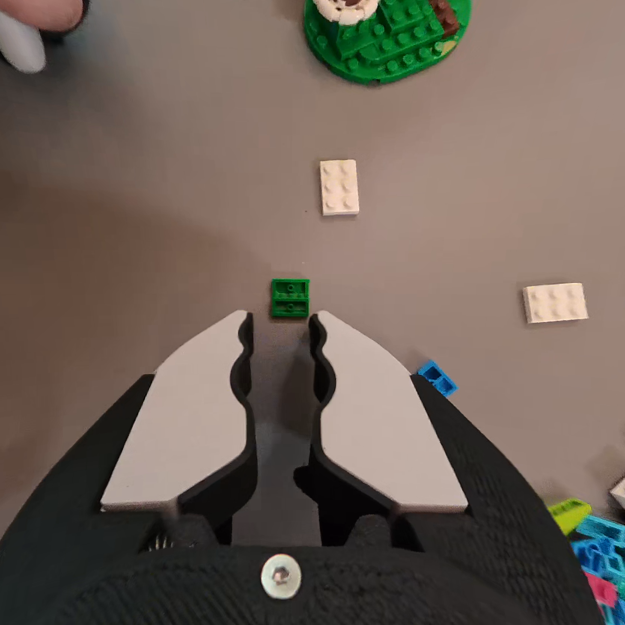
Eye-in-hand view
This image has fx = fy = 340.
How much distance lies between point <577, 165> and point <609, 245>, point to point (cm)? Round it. 4
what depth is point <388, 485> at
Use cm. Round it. 7
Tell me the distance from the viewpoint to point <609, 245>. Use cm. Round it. 17
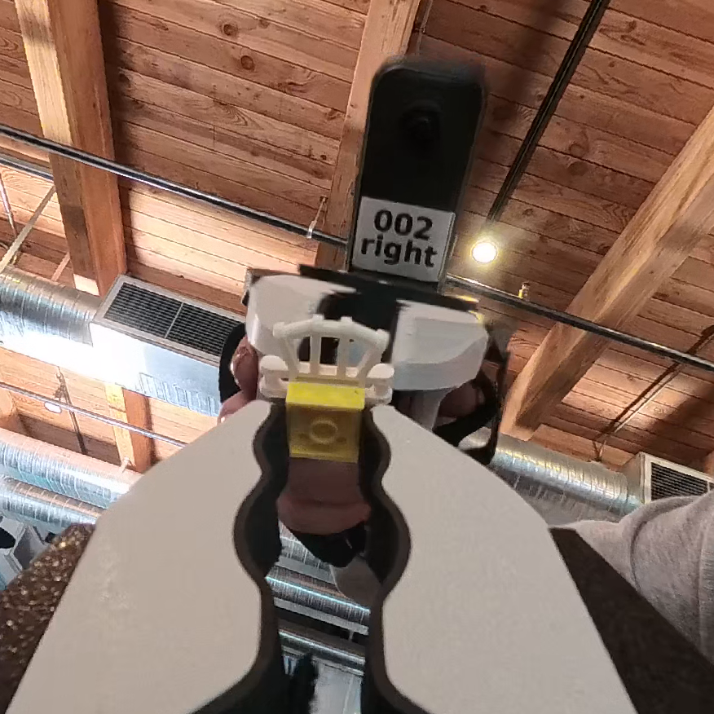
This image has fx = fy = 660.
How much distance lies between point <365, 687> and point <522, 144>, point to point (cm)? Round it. 299
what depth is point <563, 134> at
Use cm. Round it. 280
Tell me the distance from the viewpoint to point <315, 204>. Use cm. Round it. 330
